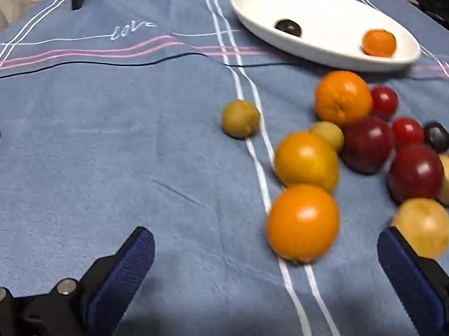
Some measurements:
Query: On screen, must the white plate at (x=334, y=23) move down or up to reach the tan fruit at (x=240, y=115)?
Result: down
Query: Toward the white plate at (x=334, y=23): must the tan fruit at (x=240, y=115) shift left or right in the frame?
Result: right
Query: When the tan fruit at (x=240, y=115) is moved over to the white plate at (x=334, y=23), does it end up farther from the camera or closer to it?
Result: farther
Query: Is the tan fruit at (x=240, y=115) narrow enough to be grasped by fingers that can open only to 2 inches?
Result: yes
